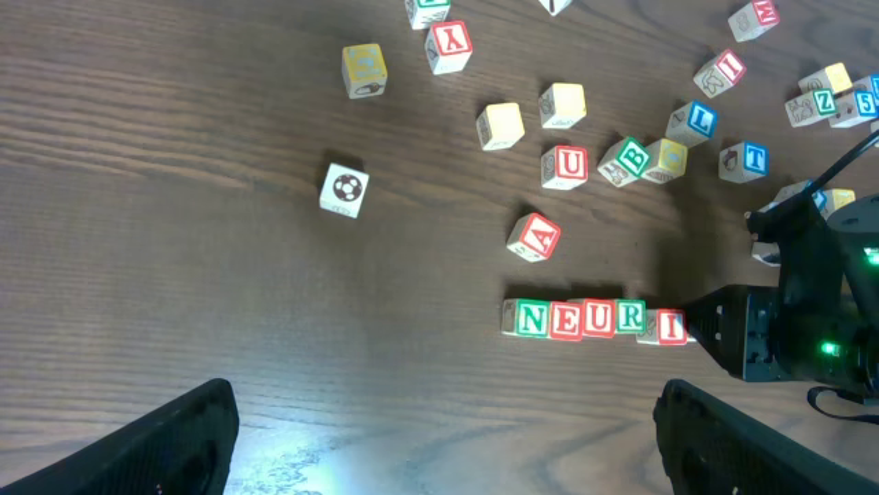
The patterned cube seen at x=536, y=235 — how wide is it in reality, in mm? around 36 mm
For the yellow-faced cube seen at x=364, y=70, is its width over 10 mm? yes
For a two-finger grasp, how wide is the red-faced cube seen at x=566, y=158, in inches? around 1.5 in
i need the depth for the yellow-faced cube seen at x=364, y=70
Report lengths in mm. around 355 mm
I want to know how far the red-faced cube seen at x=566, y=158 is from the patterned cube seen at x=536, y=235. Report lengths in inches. around 3.0 in
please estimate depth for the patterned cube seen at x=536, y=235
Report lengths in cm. around 36.9 cm
